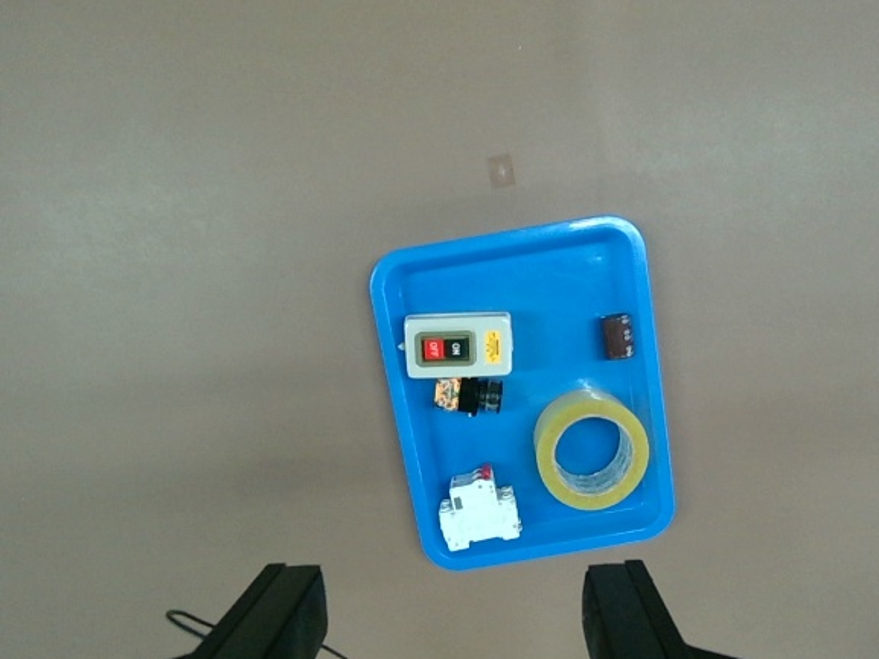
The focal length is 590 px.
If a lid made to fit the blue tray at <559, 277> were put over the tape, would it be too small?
No.
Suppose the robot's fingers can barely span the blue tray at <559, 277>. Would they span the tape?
Yes.
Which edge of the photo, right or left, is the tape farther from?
Left.
